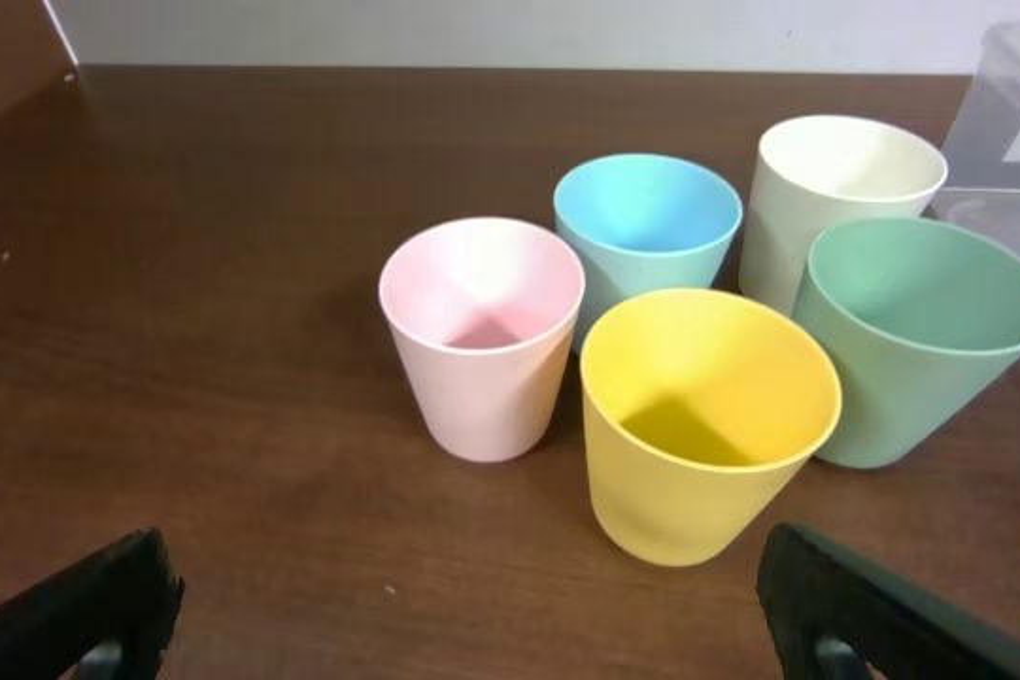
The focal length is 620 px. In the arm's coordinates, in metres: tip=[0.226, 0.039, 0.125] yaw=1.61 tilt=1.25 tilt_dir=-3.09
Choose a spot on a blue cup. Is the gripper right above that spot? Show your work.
Blue cup: pixel (646, 206)
Going straight down, the gripper lands: below the image
Gap right in the image ≈ 0.078 m
Gap up in the image ≈ 0.210 m
Image right, in the arm's axes = (cos(yaw), sin(yaw)) = (cos(1.61), sin(1.61)) = (-0.039, 0.999)
Image up, in the arm's axes = (-sin(yaw), cos(yaw)) = (-0.999, -0.039)
Move = gap right × image right + gap up × image up = 0.078 × (-0.039, 0.999) + 0.210 × (-0.999, -0.039) = (-0.213, 0.070) m
New position = tip + move = (0.226, 0.039) + (-0.213, 0.070) = (0.013, 0.109) m
Distance to move = √((-0.213)² + 0.070²) = 0.224 m
Lined up (within 0.02 m)? 0.224 ≥ 0.02, so no
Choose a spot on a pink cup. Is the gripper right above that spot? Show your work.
Pink cup: pixel (482, 280)
Going straight down, the gripper lands: below the image
Gap right in the image ≈ -0.001 m
Gap up in the image ≈ 0.164 m
Image right, in the arm's axes = (cos(yaw), sin(yaw)) = (cos(1.61), sin(1.61)) = (-0.039, 0.999)
Image up, in the arm's axes = (-sin(yaw), cos(yaw)) = (-0.999, -0.039)
Move = gap right × image right + gap up × image up = -0.001 × (-0.039, 0.999) + 0.164 × (-0.999, -0.039) = (-0.164, -0.007) m
New position = tip + move = (0.226, 0.039) + (-0.164, -0.007) = (0.062, 0.032) m
Distance to move = √((-0.164)² + (-0.007)²) = 0.164 m
Lined up (within 0.02 m)? 0.164 ≥ 0.02, so no
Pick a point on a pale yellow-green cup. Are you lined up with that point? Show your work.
Pale yellow-green cup: pixel (709, 376)
Going straight down, the gripper lands: below the image
Gap right in the image ≈ 0.084 m
Gap up in the image ≈ 0.113 m
Image right, in the arm's axes = (cos(yaw), sin(yaw)) = (cos(1.61), sin(1.61)) = (-0.039, 0.999)
Image up, in the arm's axes = (-sin(yaw), cos(yaw)) = (-0.999, -0.039)
Move = gap right × image right + gap up × image up = 0.084 × (-0.039, 0.999) + 0.113 × (-0.999, -0.039) = (-0.116, 0.080) m
New position = tip + move = (0.226, 0.039) + (-0.116, 0.080) = (0.110, 0.119) m
Distance to move = √((-0.116)² + 0.080²) = 0.141 m
Lined up (within 0.02 m)? 0.141 ≥ 0.02, so no
